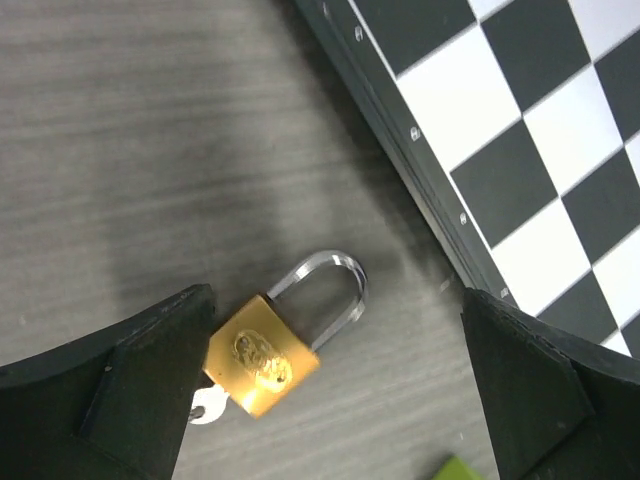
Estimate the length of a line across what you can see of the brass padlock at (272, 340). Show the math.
Physical size ≈ 3.4 cm
Opposite edges: (242, 307), (305, 377)
Apparent size = sqrt((305 - 242)^2 + (377 - 307)^2) = 94 px
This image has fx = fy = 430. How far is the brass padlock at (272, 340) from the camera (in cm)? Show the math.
Distance = focal length * physical size / apparent size = 430 * 3.4 / 94 = 15.6 cm
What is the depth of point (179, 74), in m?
0.138
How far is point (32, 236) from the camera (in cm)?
13.3
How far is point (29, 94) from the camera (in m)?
0.126
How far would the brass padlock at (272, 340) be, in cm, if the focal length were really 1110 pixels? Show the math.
Distance = focal length * physical size / apparent size = 1110 * 3.4 / 94 = 40.1 cm
